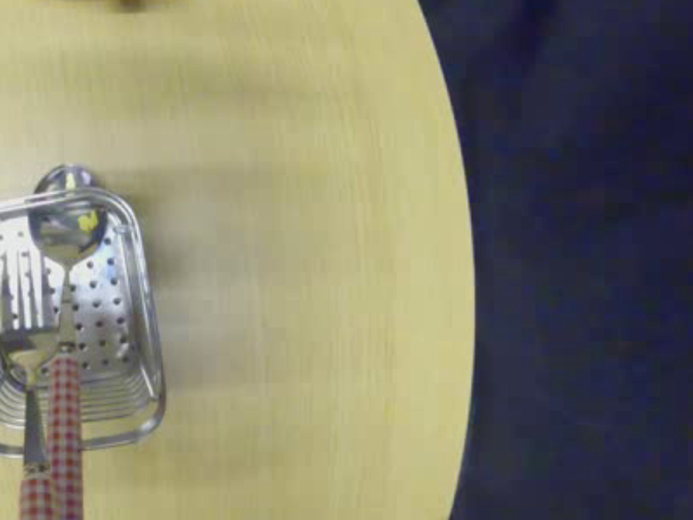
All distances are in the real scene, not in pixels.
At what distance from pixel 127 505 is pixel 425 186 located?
29.0cm

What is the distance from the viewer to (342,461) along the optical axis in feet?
1.112

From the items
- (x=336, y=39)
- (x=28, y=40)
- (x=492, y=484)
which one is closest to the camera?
(x=28, y=40)

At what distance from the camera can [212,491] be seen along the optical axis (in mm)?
300

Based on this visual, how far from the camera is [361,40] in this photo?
0.349 m

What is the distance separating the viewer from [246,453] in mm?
309

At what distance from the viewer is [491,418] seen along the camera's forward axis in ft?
1.267

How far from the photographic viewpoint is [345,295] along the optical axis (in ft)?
1.102

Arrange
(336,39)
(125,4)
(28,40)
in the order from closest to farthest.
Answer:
1. (28,40)
2. (125,4)
3. (336,39)

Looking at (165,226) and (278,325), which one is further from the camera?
(278,325)

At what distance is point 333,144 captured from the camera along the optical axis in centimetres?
33.4

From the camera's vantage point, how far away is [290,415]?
0.321 metres

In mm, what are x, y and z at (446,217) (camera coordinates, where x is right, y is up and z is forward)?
(70, 32, 372)

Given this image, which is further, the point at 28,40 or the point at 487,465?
the point at 487,465

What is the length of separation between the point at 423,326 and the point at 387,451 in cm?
9.4

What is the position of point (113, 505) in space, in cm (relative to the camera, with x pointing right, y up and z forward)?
(-12.2, -16.4, 27.3)

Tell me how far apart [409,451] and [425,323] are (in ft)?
0.319

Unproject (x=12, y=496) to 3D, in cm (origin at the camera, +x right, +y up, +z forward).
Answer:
(-17.6, -15.7, 24.7)

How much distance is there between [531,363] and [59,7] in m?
0.386

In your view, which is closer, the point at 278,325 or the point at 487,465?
the point at 278,325

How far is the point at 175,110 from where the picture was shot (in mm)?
291

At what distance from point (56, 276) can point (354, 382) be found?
196mm

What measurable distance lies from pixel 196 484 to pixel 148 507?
33mm
